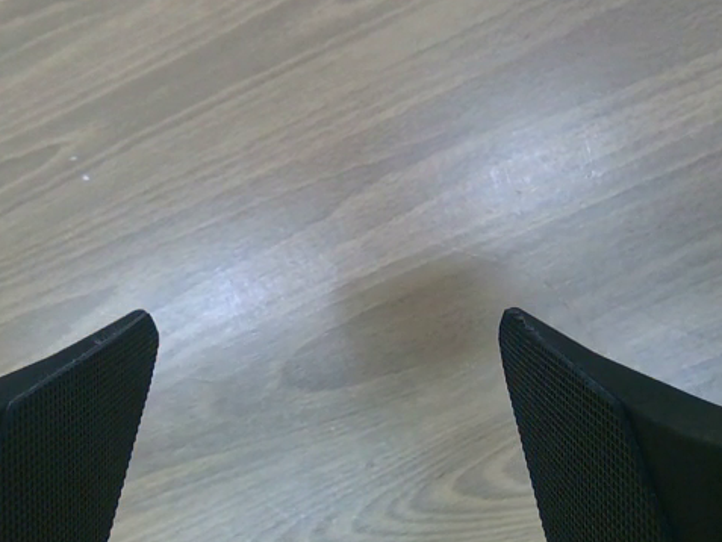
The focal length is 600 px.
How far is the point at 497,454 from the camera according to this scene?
246 mm

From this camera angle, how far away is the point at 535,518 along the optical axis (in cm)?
24.5

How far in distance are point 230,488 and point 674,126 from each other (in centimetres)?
23.8

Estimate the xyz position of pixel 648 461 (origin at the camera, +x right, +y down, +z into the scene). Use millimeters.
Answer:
(37, 25, 78)

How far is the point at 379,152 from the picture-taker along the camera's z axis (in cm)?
24.9

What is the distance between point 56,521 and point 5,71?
25.1cm

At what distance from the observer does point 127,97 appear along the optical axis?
26.5cm

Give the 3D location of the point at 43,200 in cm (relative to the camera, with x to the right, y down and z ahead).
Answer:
(-14.9, -3.3, 27.3)

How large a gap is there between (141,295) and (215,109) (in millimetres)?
90

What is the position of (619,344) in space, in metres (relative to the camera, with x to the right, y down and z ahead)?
(0.102, 0.029, 0.238)

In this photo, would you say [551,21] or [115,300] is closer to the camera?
[551,21]

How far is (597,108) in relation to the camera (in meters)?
0.236

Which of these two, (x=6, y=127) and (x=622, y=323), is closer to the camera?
(x=622, y=323)

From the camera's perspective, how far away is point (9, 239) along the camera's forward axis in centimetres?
27.6

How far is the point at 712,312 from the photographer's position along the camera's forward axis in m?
0.233

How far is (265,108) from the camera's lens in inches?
10.07

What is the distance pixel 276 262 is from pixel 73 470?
0.515ft

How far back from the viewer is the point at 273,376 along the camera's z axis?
259 mm

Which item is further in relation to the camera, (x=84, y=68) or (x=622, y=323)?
(x=84, y=68)

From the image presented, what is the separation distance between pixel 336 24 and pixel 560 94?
98 millimetres

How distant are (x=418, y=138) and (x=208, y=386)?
14.2cm
